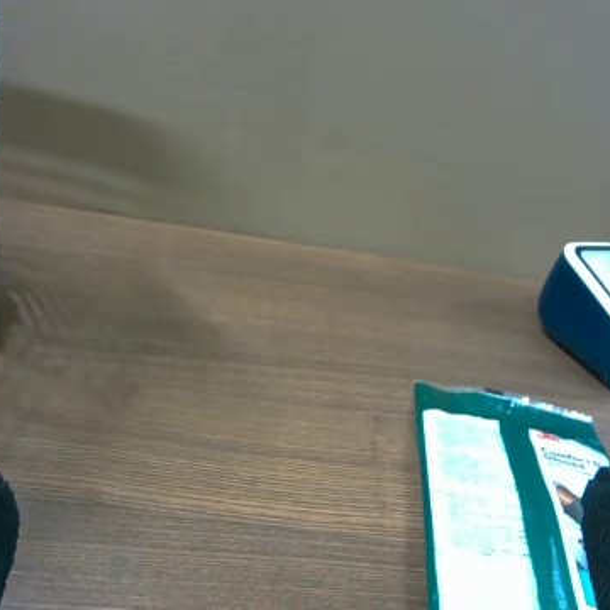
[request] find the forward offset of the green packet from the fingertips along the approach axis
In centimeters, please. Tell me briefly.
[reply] 20.5 cm or so.
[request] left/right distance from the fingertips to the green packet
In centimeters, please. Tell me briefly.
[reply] Approximately 13.3 cm right.
